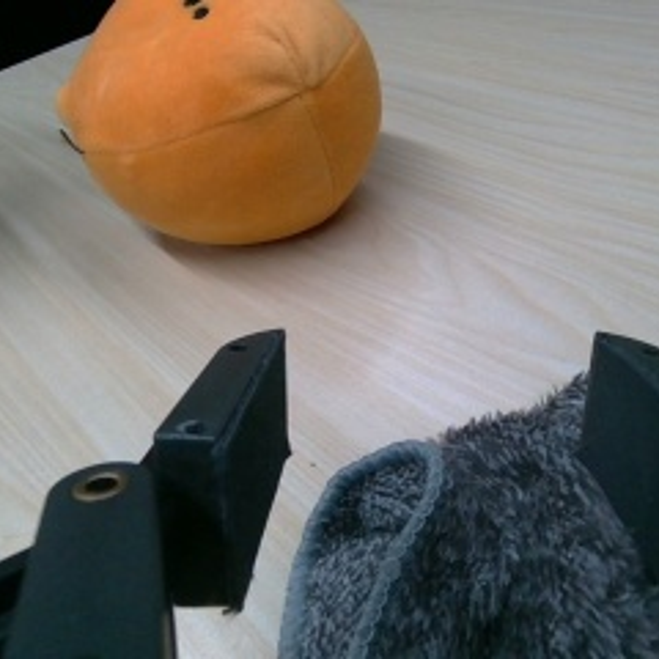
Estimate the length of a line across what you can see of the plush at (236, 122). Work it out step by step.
Real size ≈ 12.8 cm
Endpoints: (64, 122), (377, 122)
Apparent size = 377 − 64 = 313 px
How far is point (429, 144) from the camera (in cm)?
31.9
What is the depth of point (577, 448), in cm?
14.0
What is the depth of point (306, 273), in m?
0.26
